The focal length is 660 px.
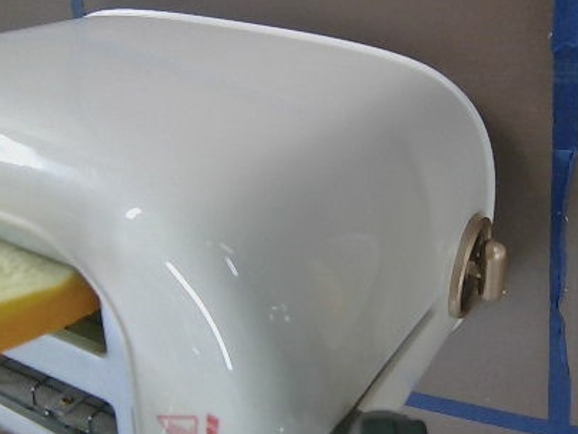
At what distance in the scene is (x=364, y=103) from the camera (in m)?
0.209

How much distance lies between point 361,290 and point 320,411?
0.033 metres

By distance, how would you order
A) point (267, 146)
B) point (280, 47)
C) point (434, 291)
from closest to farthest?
point (267, 146) → point (434, 291) → point (280, 47)

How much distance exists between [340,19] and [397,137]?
0.095 meters

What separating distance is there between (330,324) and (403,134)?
0.076 meters

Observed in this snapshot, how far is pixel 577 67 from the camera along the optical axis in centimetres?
23.6

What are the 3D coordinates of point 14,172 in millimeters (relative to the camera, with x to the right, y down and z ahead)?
(-68, -11, 171)

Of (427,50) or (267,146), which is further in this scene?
(427,50)

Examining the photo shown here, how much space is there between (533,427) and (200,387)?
212 millimetres

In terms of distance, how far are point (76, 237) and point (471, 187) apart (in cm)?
14.1

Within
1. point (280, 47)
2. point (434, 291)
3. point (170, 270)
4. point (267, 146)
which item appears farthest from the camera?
point (280, 47)

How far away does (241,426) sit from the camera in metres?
0.154

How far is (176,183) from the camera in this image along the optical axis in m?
0.158

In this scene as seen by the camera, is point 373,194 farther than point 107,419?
No

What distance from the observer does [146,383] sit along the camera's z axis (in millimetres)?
169

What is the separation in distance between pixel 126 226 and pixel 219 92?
70mm

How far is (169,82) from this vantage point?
218mm

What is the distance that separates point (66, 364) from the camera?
0.634ft

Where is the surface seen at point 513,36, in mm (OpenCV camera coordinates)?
(85, -69, 244)

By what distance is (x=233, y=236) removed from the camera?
15.3 centimetres

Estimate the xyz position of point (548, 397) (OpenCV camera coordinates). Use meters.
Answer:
(0.120, 0.084, 0.296)

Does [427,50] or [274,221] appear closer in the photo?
[274,221]

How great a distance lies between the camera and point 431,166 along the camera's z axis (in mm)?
215
